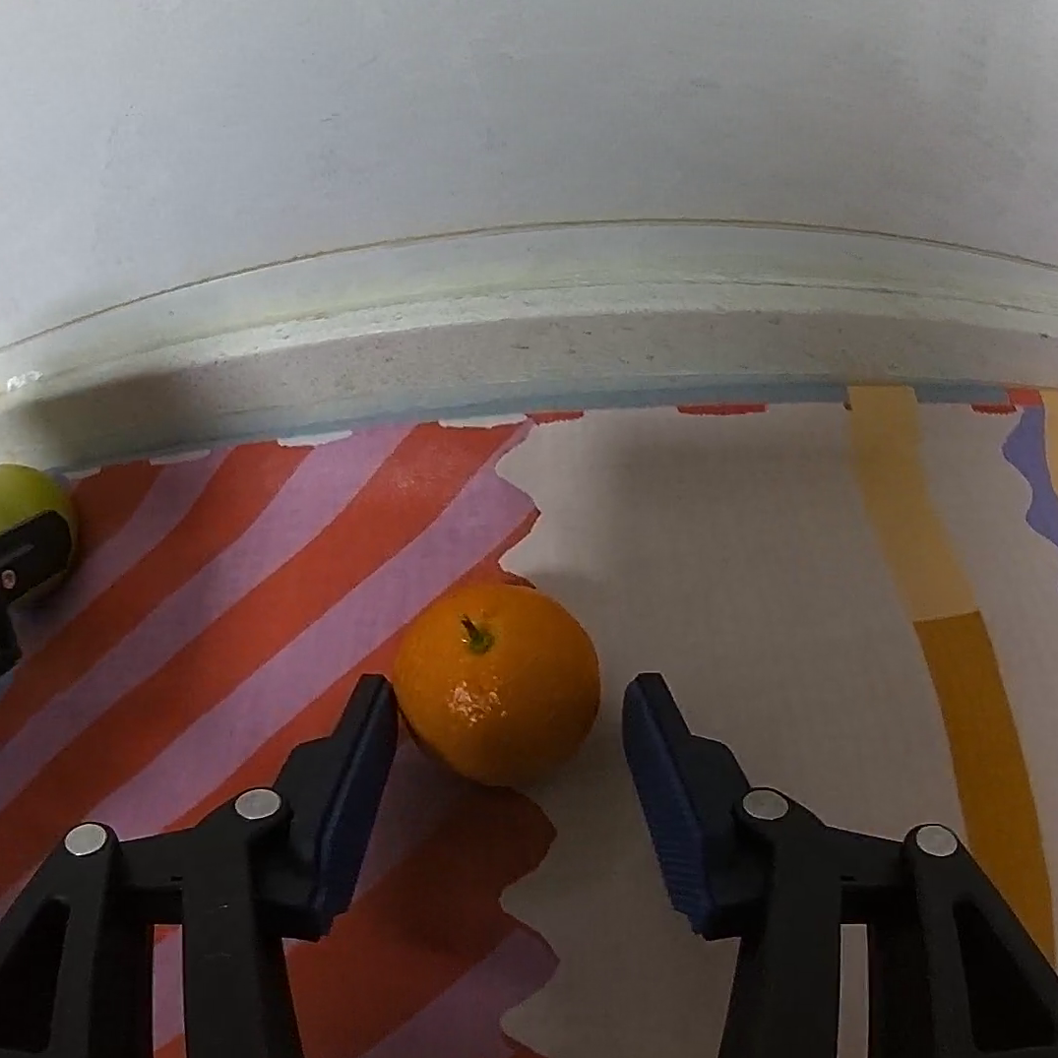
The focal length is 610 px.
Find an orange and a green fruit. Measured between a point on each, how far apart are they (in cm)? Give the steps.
Orange: at (499, 683), depth ≈ 10.1 cm
Green fruit: at (5, 504), depth ≈ 14.2 cm
Difference in the image plane ≈ 16.1 cm
Depth difference = 14.2 − 10.1 = 4.1 cm
Distance = √(difference in the image plane² + depth difference²) = √(16.1² + 4.1²) = 16.6 cm
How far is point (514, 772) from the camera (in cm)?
10.3
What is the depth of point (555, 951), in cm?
9.8
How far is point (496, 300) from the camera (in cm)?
15.4
